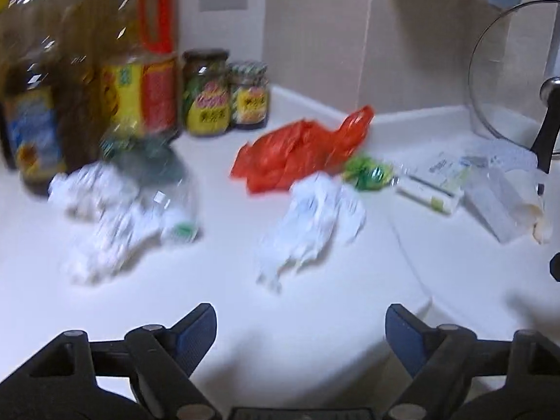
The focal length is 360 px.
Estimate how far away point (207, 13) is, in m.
0.465
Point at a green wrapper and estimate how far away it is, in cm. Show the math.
Position in the image: (367, 172)
Edges: (360, 190), (376, 159)
Size in the image = √((376 − 360)² + (190 − 159)²) = 35 px
True size ≈ 3.9 cm
Distance from the camera = focal length × true size ÷ size in the image = 360 × 3.9 ÷ 35 = 40.1 cm
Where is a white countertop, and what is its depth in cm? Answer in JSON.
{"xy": [20, 264], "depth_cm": 25.5}
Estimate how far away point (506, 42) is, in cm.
62.6
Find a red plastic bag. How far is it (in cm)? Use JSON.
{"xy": [302, 152], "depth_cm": 37.2}
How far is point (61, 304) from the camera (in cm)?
23.0
